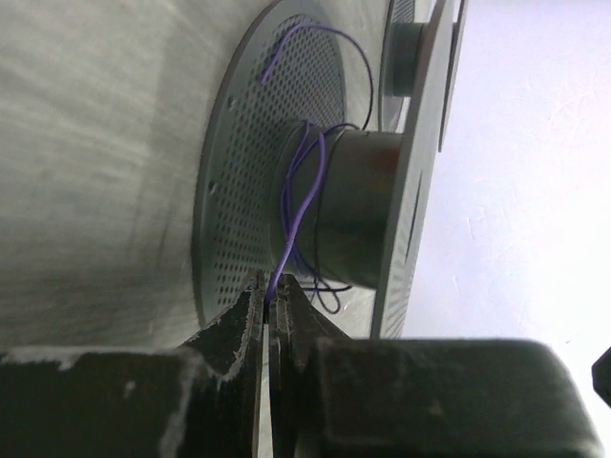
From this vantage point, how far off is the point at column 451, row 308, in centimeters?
72.5
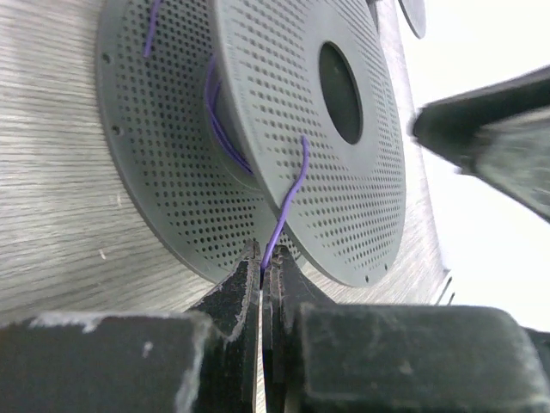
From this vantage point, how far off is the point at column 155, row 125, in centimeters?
16.8
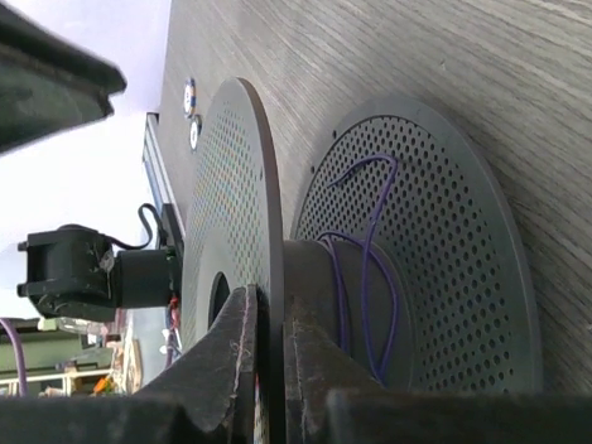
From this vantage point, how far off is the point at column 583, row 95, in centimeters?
14.6
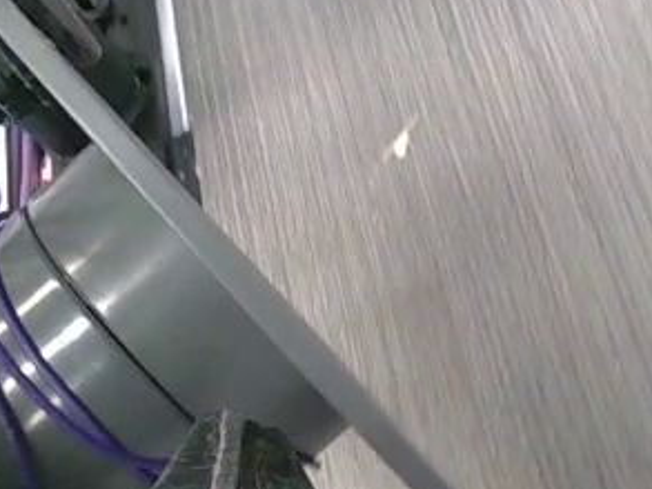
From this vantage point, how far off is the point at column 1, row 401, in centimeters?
16.3
